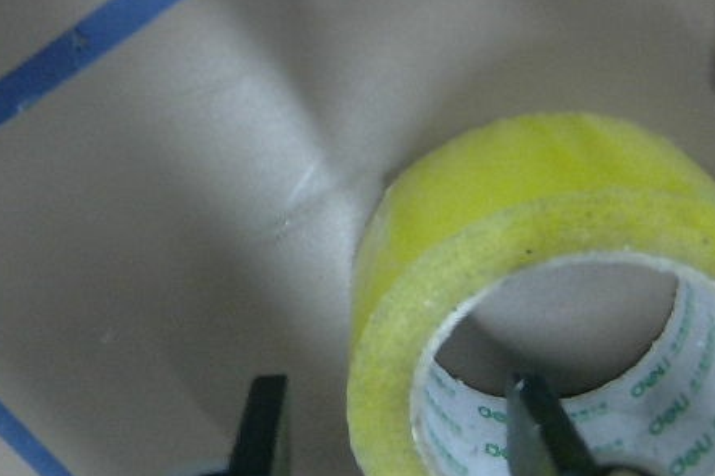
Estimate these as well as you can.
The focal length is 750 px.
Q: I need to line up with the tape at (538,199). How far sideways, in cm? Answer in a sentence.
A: The side-to-side move that centers the gripper on the tape at (538,199) is 2.7 cm to the right.
